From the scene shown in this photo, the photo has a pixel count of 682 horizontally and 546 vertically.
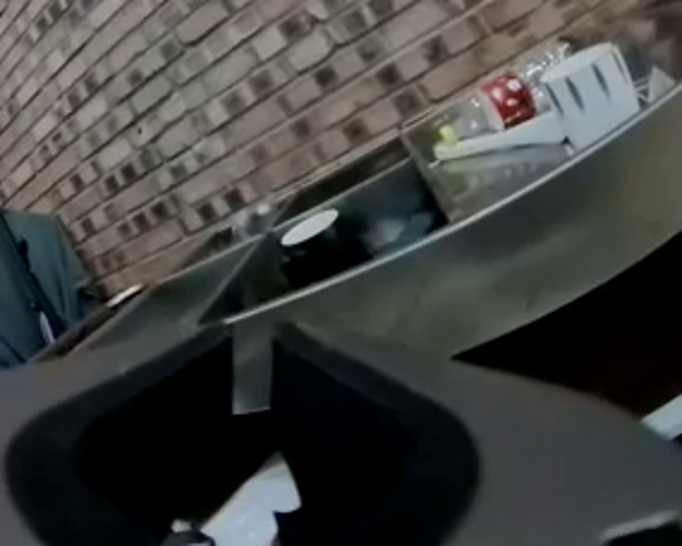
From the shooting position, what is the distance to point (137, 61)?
603 millimetres

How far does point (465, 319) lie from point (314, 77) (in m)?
0.554

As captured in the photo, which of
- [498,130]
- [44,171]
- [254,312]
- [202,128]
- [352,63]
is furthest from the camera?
[44,171]

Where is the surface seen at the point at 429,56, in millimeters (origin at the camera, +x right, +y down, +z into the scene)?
(178, -375, 579)

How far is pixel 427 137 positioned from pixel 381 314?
0.447m

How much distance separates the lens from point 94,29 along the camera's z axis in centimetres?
56.8

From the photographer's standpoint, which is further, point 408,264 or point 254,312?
point 254,312

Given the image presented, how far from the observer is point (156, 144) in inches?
27.42

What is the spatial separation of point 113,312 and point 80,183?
365mm

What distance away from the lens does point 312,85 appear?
2.015 feet

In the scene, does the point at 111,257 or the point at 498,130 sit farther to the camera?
the point at 111,257

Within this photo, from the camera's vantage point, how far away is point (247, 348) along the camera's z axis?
0.258m

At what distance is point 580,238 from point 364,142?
0.525 meters

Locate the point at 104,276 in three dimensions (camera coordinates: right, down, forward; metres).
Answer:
(-0.644, 0.048, 0.896)

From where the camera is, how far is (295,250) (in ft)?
1.220

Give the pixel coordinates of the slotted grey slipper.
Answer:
(283, 494)

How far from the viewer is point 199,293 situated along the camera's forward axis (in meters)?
0.493

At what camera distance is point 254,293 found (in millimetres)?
357
